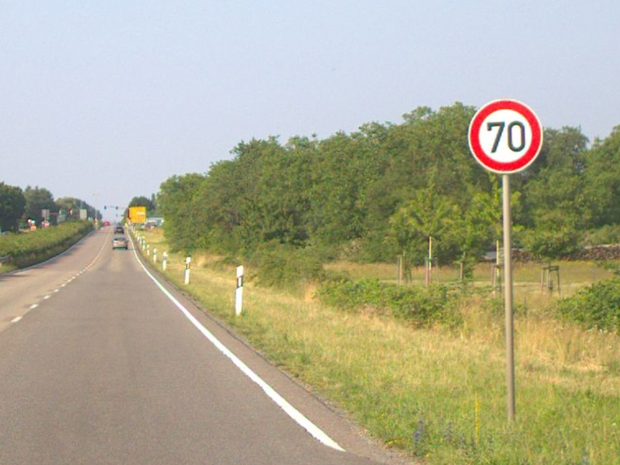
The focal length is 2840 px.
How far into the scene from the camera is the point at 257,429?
23.3m

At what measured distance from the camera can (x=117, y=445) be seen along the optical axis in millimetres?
21301

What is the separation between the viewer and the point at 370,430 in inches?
916

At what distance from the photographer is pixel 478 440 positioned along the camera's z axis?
2032cm

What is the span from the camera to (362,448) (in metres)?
21.3

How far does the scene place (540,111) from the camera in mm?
22979

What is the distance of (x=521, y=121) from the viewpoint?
75.4ft

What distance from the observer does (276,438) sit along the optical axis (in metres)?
22.5
